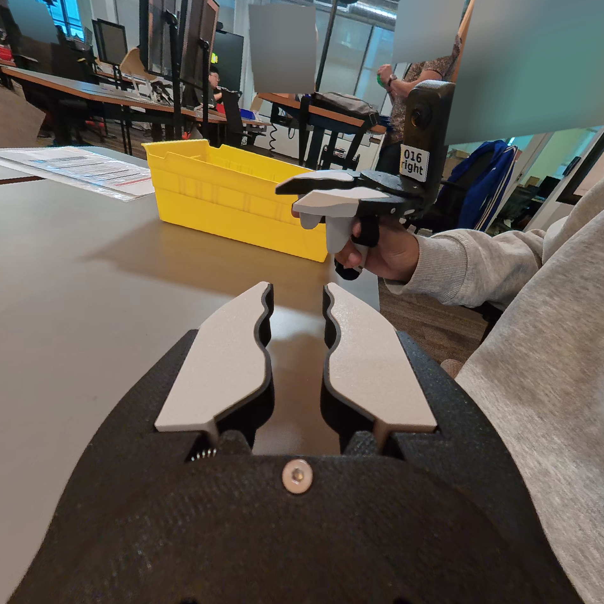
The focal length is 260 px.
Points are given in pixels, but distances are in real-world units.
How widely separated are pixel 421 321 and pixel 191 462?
6.370 ft

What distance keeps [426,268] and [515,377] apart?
0.14m

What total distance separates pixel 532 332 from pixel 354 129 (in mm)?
1643

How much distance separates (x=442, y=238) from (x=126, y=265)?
371 mm

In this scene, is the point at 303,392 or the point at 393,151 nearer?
the point at 303,392

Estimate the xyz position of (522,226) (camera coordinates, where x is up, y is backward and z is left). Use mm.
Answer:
(1197, -4068, -3510)

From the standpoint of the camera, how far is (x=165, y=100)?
2.42m

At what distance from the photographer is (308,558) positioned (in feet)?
0.13

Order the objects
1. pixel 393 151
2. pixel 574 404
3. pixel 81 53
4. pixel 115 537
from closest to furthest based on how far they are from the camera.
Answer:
pixel 115 537 < pixel 574 404 < pixel 393 151 < pixel 81 53

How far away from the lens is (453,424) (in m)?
0.06

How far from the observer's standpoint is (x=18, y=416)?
0.15 m

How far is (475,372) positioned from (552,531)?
0.11 metres

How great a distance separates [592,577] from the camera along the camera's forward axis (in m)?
0.13

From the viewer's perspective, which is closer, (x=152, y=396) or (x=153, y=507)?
(x=153, y=507)

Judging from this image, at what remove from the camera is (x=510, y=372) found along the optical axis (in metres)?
0.20

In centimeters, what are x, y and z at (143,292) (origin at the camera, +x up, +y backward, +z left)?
(1.0, -26.3, 16.3)

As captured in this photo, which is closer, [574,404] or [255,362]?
[255,362]

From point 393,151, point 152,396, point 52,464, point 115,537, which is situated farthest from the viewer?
point 393,151

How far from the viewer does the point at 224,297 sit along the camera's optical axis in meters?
0.29

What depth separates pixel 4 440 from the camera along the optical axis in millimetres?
140

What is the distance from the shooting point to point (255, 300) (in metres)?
0.11

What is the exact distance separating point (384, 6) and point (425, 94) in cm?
647.7

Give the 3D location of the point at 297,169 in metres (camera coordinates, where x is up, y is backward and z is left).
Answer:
(0.262, -0.507, 0.009)
